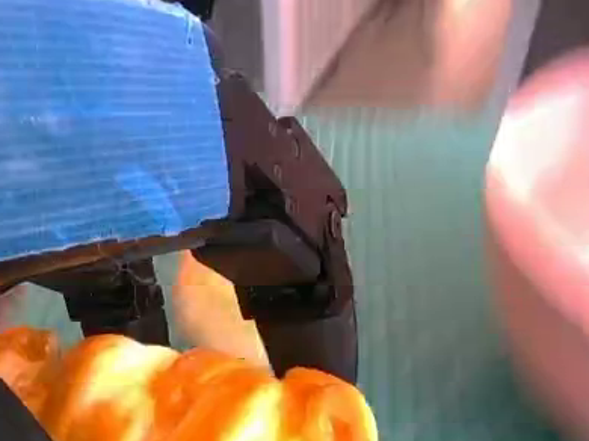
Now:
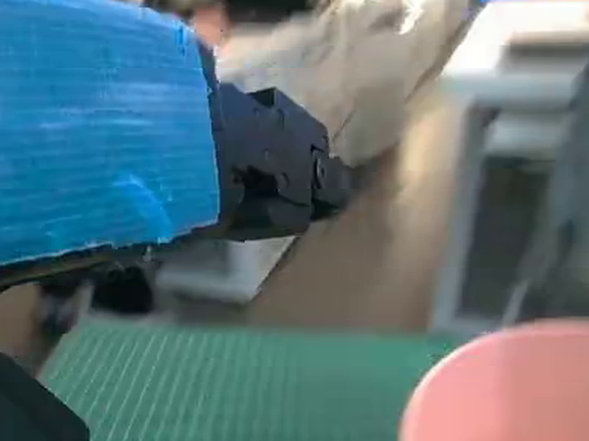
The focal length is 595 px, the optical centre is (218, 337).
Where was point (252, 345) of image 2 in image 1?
[314, 134]
